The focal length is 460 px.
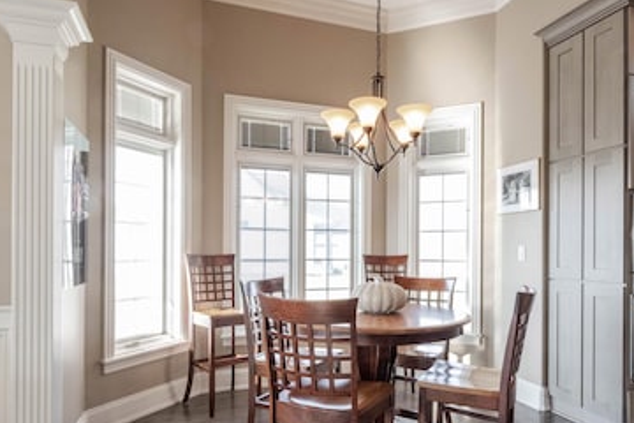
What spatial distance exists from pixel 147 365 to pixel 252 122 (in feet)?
7.80

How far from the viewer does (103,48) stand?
3.52 m

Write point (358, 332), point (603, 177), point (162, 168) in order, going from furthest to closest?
point (162, 168) > point (603, 177) > point (358, 332)

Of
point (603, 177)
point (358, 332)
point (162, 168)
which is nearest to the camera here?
point (358, 332)

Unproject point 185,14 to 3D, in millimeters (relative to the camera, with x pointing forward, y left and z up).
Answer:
(4269, 1114, 1678)

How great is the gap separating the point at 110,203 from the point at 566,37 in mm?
3672

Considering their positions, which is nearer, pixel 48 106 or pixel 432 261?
pixel 48 106

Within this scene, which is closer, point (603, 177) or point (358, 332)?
point (358, 332)

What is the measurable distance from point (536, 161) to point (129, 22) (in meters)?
3.37

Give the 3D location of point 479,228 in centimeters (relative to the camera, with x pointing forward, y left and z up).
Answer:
(435, -158, -17)

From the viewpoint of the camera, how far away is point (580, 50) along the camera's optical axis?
3.45 m

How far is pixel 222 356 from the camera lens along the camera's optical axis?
153 inches

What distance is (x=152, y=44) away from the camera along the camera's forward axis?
12.8 ft

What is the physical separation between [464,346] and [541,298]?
0.96 metres

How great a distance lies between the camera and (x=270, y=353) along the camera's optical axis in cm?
200

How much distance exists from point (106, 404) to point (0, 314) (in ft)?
3.81

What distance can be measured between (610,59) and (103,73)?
3.56 meters

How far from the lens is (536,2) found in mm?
3933

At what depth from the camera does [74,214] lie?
2.92 metres

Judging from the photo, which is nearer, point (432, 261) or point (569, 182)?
point (569, 182)

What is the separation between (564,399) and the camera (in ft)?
11.1

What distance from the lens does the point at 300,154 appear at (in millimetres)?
4674

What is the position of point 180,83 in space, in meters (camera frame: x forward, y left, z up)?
(4.13, 1.14, 1.06)
